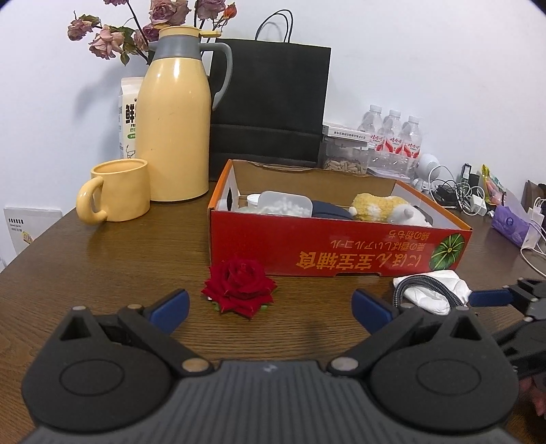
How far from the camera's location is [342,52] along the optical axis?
53.1 cm

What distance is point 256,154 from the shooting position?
538 mm

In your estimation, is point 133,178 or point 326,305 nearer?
point 326,305

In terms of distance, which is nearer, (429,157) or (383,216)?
(383,216)

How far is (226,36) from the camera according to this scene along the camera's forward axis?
502 mm

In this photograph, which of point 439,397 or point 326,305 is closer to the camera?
point 439,397

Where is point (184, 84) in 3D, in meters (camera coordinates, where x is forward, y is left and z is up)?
(0.346, 0.140, 0.229)

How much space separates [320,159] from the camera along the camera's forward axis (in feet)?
1.862

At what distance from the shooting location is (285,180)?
446 millimetres

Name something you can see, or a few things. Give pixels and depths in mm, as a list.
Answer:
- red rose [239,289]: 200 mm

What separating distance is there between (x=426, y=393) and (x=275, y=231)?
7.78 inches

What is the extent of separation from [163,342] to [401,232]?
0.248 m

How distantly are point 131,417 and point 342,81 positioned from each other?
71.3cm

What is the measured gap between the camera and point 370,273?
0.919 feet

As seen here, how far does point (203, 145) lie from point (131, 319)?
391 millimetres

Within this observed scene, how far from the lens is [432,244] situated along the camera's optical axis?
25.8 cm

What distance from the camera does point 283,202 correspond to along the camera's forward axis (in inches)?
11.93

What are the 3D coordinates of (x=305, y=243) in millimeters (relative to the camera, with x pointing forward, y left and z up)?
(243, -33, -15)
